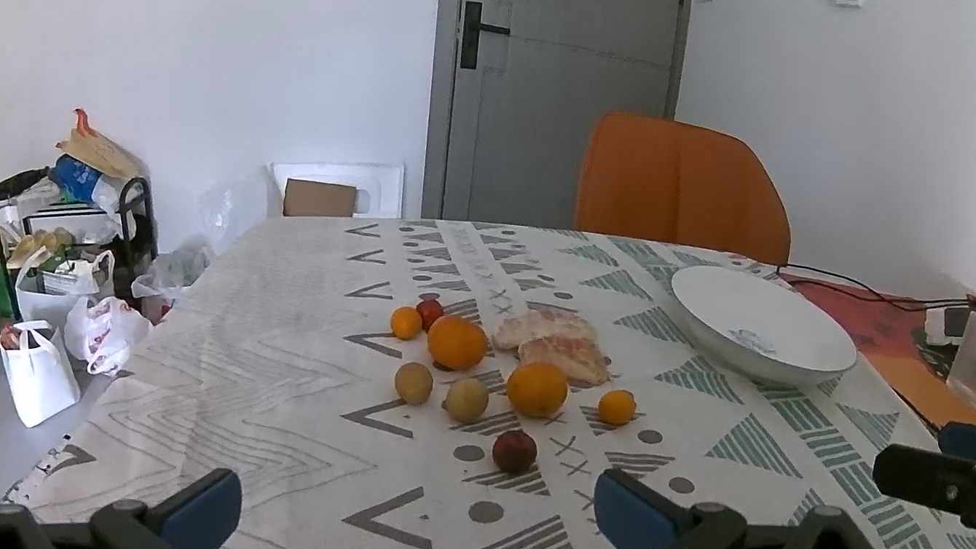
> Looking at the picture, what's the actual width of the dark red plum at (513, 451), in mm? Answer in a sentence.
To fit around the dark red plum at (513, 451), the fingers should spread 26 mm.
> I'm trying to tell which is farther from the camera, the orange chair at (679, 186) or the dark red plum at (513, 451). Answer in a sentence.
For the orange chair at (679, 186) versus the dark red plum at (513, 451), the deeper object is the orange chair.
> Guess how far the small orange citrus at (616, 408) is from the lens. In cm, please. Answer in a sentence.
Relative to the camera, the small orange citrus at (616, 408) sits at a depth of 34.3 cm.
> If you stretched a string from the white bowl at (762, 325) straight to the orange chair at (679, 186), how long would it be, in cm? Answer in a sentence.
The distance from the white bowl at (762, 325) to the orange chair at (679, 186) is 54.2 cm.
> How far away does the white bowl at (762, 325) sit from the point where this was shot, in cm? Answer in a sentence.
The estimated depth of the white bowl at (762, 325) from the camera is 48.4 cm.
